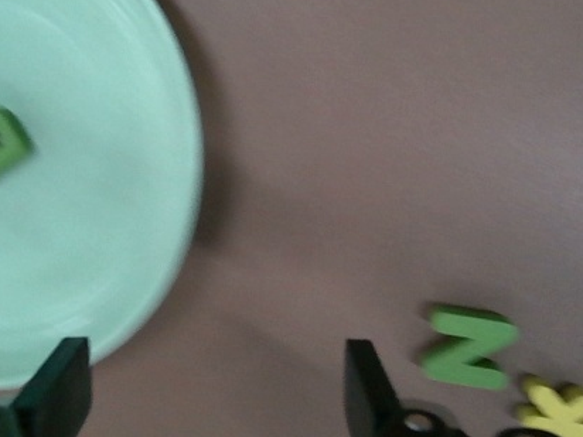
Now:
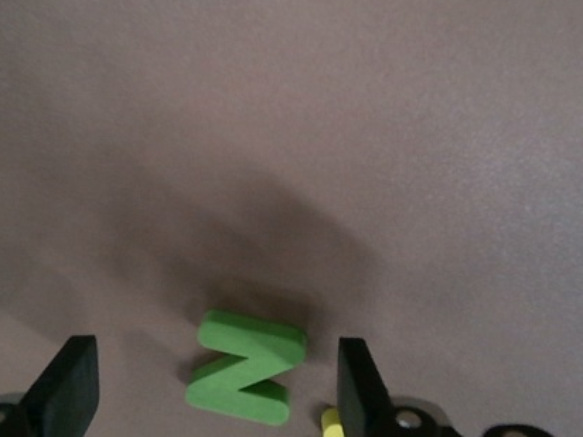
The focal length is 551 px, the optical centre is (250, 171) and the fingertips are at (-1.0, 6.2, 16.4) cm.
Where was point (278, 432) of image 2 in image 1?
[493, 396]
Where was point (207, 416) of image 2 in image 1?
[441, 385]
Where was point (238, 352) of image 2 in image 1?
[464, 334]
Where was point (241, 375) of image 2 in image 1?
[466, 352]
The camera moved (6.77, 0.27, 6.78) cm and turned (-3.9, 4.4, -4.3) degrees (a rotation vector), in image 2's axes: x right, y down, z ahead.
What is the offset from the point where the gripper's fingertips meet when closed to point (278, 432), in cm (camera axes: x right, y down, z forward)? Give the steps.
In image 1: (493, 396)
Lens distortion: small
Without the rotation = (493, 396) rotated by (3.9, -4.4, 4.3) degrees = (424, 363)
Disparity in x = 424 - 278 = 146 px
Pixels from centre = 424 - 250 = 174 px
Depth = (focal length * move right - pixels from centre * move ahead) / disparity = (551 * 6.77 - 174 * 6.78) / 146 = (3730.27 - 1179.72) / 146 = 2550.55 / 146 = 17.5 cm
Right of the camera = (x - centre x) * depth / focal length = (278 - 250) * 17.5 / 551 = 0.9 cm
Down from the camera = (y - centre y) * depth / focal length = (432 - 171) * 17.5 / 551 = 8.3 cm
From the fingertips = (right, down, depth) - fingertips = (0.9, 8.3, 17.5) - (-1.0, 6.2, 16.4) = (1.9, 2.1, 1.1) cm
If I closed now, would that point be between the fingertips? no
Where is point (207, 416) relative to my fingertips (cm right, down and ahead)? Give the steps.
In image 1: (441, 385)
Lens distortion: small
Without the rotation = (441, 385) rotated by (3.9, -4.4, 4.3) degrees = (377, 350)
Disparity in x = 377 - 207 = 170 px
Pixels from centre = 377 - 250 = 127 px
Depth = (focal length * move right - pixels from centre * move ahead) / disparity = (551 * 6.77 - 127 * 6.78) / 170 = (3730.27 - 861.06) / 170 = 2869.21 / 170 = 16.9 cm
Right of the camera = (x - centre x) * depth / focal length = (207 - 250) * 16.9 / 551 = -1.3 cm
Down from the camera = (y - centre y) * depth / focal length = (416 - 171) * 16.9 / 551 = 7.5 cm
From the fingertips = (right, down, depth) - fingertips = (-1.3, 7.5, 16.9) - (-1.0, 6.2, 16.4) = (-0.3, 1.3, 0.5) cm
If I closed now, would that point be between the fingertips? maybe
